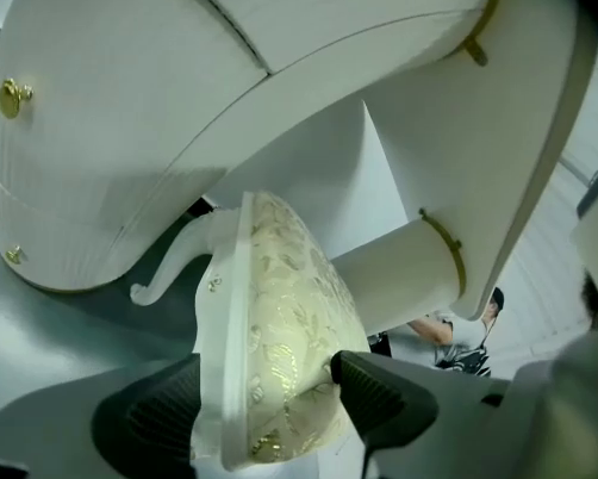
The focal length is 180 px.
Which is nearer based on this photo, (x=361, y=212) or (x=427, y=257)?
(x=427, y=257)

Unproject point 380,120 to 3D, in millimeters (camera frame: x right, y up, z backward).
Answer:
(254, 364, -499)

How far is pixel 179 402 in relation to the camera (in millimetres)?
45

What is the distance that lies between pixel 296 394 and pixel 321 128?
661 millimetres

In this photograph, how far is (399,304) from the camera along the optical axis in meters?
0.437

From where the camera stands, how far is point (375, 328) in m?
0.461

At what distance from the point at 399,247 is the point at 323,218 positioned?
1.275 ft

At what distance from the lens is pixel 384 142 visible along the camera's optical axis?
0.572 metres

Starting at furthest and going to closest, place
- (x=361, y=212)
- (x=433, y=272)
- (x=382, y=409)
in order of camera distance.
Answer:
(x=361, y=212), (x=433, y=272), (x=382, y=409)

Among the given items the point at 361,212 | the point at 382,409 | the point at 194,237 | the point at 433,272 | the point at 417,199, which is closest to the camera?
the point at 382,409

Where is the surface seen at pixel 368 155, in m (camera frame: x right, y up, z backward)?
(0.264, 0.317, -0.653)

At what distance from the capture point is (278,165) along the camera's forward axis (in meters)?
0.611

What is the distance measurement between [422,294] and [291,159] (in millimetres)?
572

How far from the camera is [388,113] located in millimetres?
430

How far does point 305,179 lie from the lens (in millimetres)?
671

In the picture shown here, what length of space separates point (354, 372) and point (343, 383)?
15mm

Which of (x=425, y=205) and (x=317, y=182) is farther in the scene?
(x=317, y=182)

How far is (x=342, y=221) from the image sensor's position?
834mm

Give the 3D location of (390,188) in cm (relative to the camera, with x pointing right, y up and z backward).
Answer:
(40.4, 22.9, -77.3)

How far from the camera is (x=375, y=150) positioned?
2.077 feet

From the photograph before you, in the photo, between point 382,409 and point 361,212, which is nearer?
point 382,409

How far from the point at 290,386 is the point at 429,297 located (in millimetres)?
491

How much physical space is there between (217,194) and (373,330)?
0.688 m
